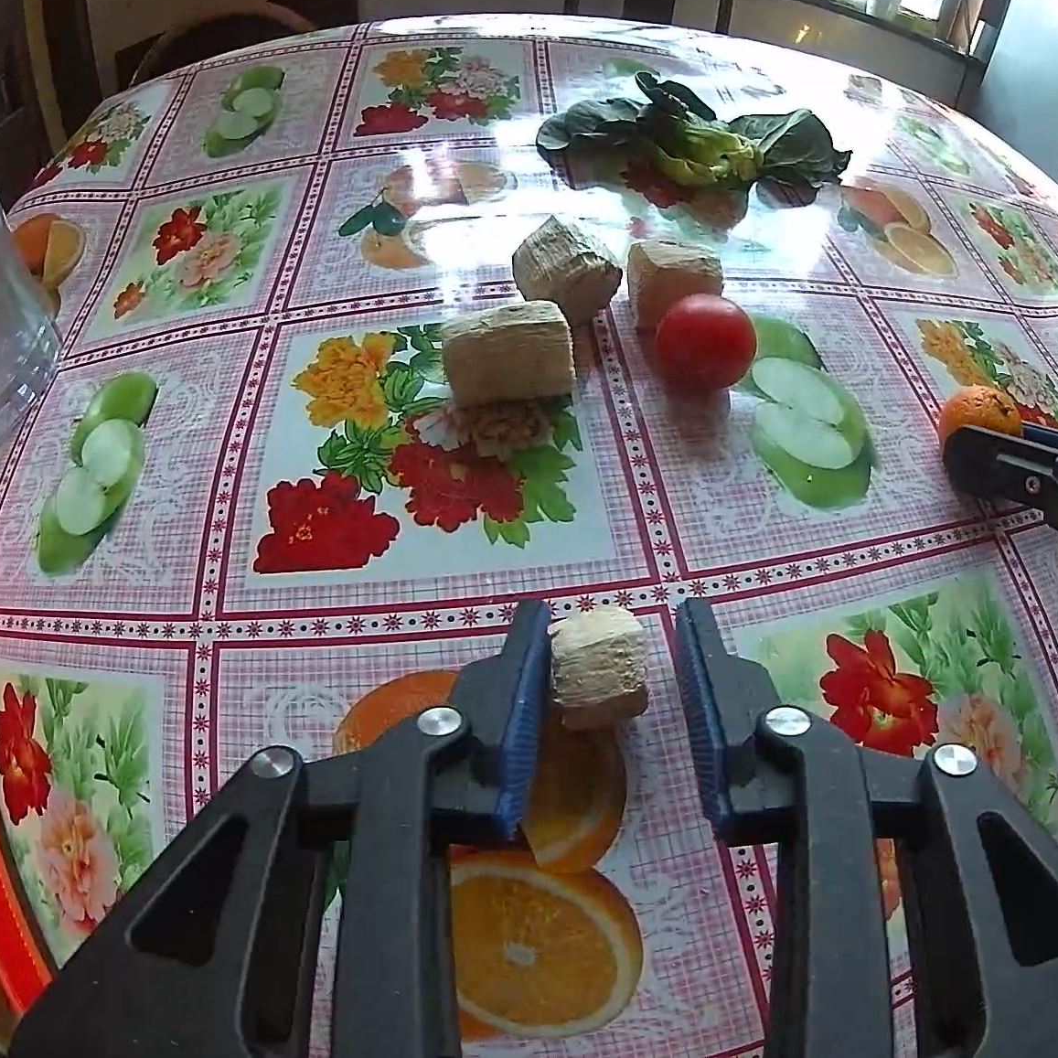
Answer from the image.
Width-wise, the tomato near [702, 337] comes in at 1.2 inches.
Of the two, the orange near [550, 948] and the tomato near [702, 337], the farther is the tomato.
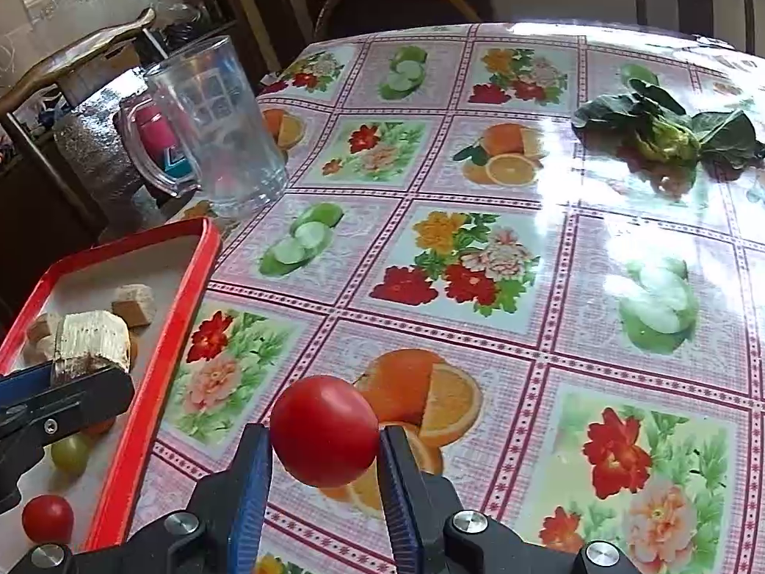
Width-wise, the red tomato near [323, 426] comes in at 1.1 inches.
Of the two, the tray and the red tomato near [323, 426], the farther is the tray.
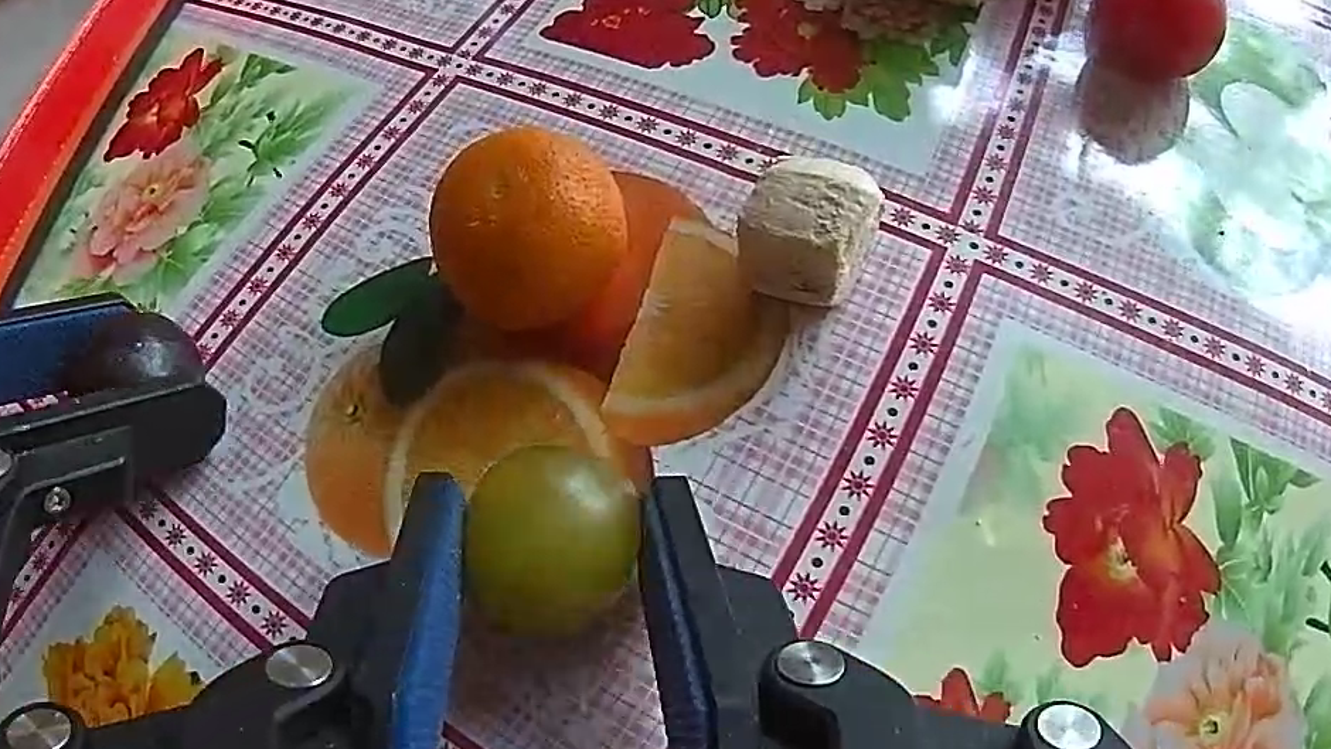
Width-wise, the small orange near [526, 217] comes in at 1.3 inches.
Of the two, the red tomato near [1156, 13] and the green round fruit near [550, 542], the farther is the red tomato.
